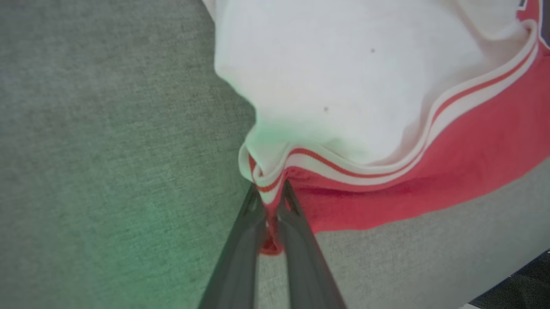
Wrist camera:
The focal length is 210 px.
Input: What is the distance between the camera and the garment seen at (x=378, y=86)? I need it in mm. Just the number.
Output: 99
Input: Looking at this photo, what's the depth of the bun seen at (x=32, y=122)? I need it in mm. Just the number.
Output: bun not found
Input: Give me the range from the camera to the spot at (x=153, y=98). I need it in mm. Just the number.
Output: 86
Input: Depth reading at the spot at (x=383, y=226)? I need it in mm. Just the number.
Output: 125
